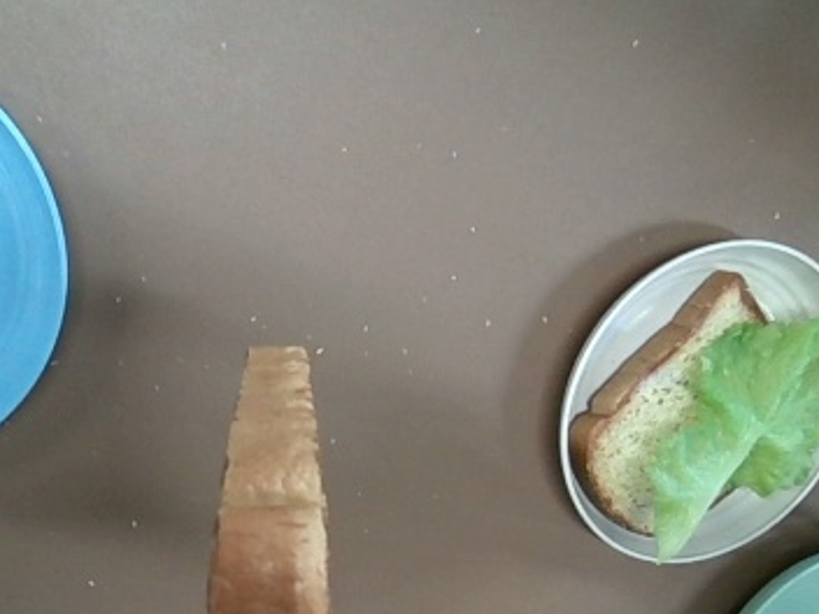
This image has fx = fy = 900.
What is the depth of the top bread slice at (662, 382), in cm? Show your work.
True size: about 14.6 cm
Opposite edges: (597, 505), (721, 273)
Size in pixels = sqrt((721 - 597)^2 + (505 - 273)^2) = 263 px
Depth = focal length * true size / size in pixels = 900 * 14.6 / 263 = 50.0 cm
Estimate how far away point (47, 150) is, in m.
0.402
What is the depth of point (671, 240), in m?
0.500
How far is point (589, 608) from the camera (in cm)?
57.6
